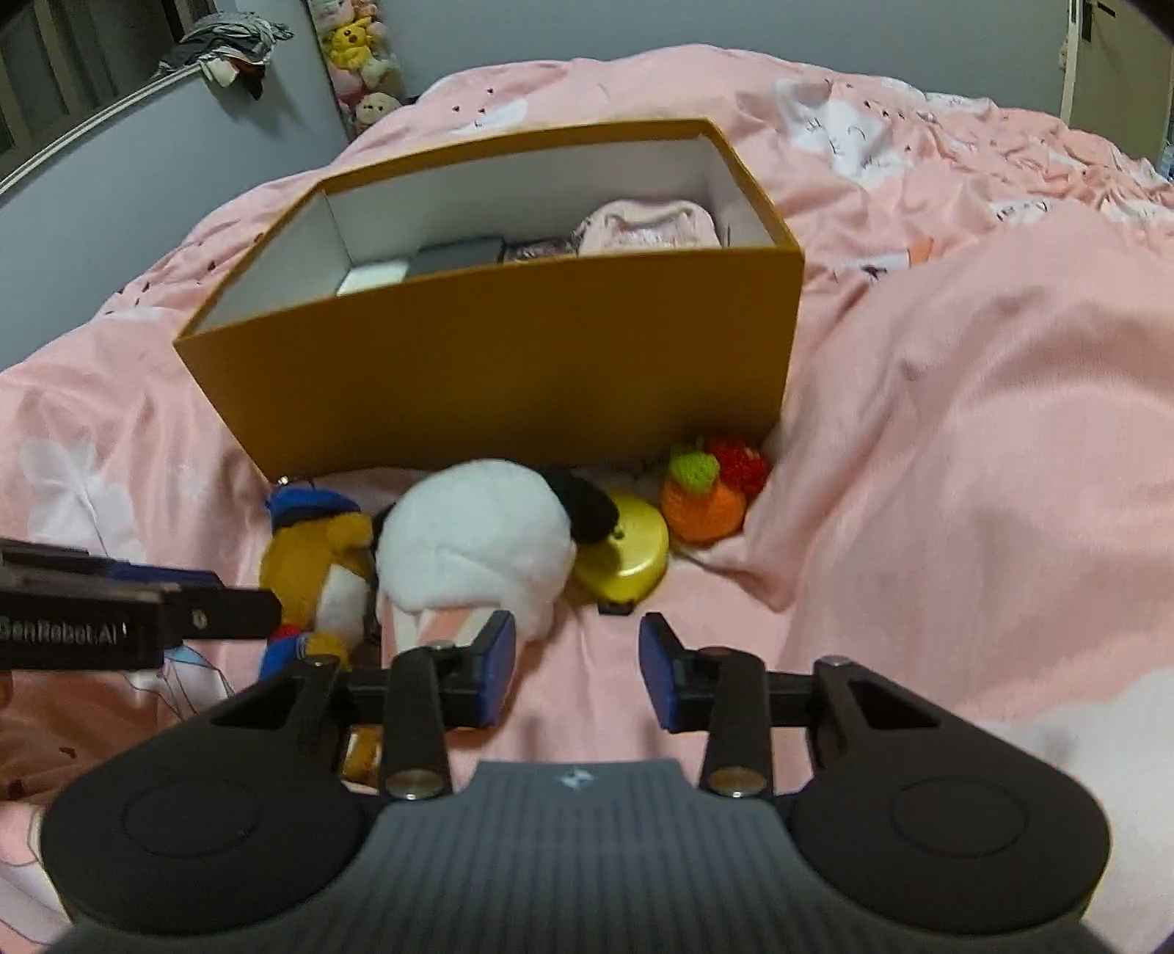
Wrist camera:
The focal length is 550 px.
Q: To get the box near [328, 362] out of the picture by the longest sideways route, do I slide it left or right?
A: right
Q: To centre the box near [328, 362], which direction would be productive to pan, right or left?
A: left
